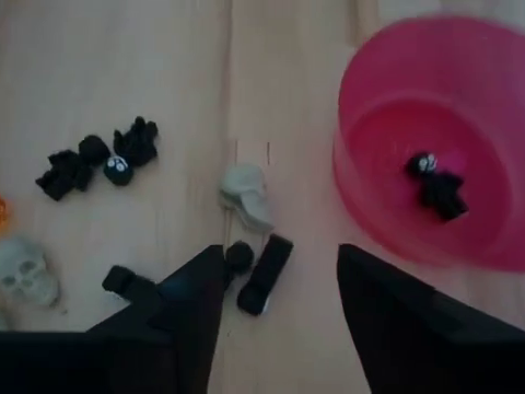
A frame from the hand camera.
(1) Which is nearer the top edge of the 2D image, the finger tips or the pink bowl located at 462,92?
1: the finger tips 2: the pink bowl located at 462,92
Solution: 2
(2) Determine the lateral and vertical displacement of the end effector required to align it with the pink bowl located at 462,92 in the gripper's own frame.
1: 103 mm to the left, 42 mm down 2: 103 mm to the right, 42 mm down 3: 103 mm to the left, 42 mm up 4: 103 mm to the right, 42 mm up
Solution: 4
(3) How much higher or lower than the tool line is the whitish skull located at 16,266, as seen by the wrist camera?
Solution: 19 mm down
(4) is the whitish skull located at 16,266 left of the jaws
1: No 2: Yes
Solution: 2
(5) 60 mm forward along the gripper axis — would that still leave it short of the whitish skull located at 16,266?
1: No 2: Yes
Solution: 1
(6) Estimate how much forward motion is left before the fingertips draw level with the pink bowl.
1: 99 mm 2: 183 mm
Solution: 1
